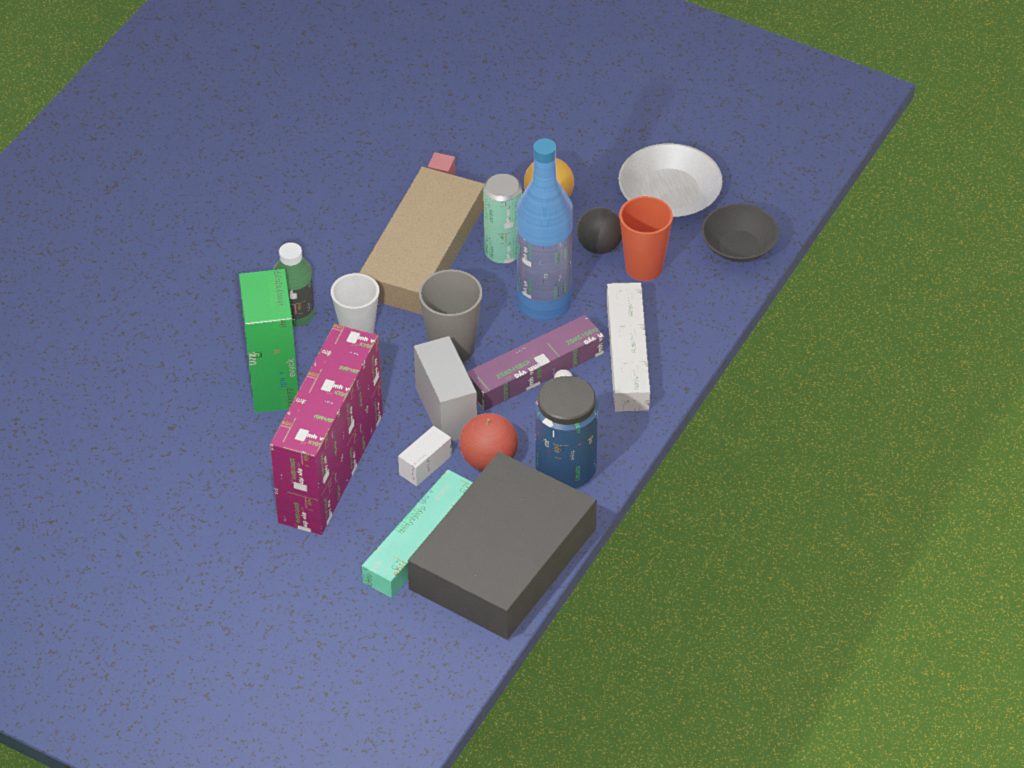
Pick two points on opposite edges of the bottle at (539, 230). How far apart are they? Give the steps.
Real size: about 7.3 cm
Edges: (517, 230), (571, 230)
Apparent size = 571 - 517 = 54 px
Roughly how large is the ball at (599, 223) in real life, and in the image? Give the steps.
Real size: about 6.5 cm
Edges: (599, 207), (599, 253)
Apparent size = 253 - 207 = 46 px
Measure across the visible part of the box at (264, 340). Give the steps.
Real size: about 6.2 cm
Edges: (246, 343), (293, 338)
Apparent size = sqrt((293 - 246)^2 + (343 - 338)^2) = 47 px
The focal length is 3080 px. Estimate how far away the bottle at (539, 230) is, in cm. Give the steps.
Distance from the camera = focal length * real size / apparent size = 3080 * 7.3 / 54 = 416.4 cm
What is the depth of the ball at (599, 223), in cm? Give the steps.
Distance from the camera = focal length * real size / apparent size = 3080 * 6.5 / 46 = 435.2 cm
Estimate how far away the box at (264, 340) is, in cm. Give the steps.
Distance from the camera = focal length * real size / apparent size = 3080 * 6.2 / 47 = 406.3 cm
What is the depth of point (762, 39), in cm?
466.9
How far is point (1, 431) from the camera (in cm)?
416.1
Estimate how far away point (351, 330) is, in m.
4.06
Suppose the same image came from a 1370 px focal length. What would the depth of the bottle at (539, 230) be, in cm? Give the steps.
Distance from the camera = focal length * real size / apparent size = 1370 * 7.3 / 54 = 185.2 cm
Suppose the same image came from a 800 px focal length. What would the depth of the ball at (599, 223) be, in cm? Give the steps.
Distance from the camera = focal length * real size / apparent size = 800 * 6.5 / 46 = 113.0 cm
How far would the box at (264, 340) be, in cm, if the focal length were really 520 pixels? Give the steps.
Distance from the camera = focal length * real size / apparent size = 520 * 6.2 / 47 = 68.6 cm
